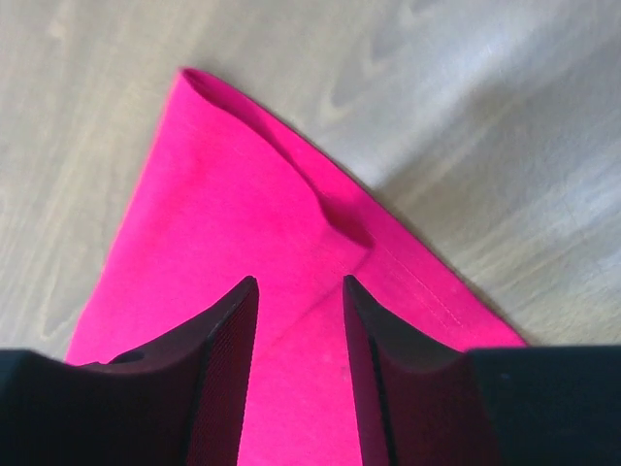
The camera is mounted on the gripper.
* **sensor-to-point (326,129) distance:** 183 mm
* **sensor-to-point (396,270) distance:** 188 mm
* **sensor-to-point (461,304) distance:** 180 mm
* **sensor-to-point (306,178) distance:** 193 mm
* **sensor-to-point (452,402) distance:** 36 mm
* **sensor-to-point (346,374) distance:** 220 mm
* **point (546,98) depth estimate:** 144 mm
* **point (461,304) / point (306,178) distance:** 96 mm
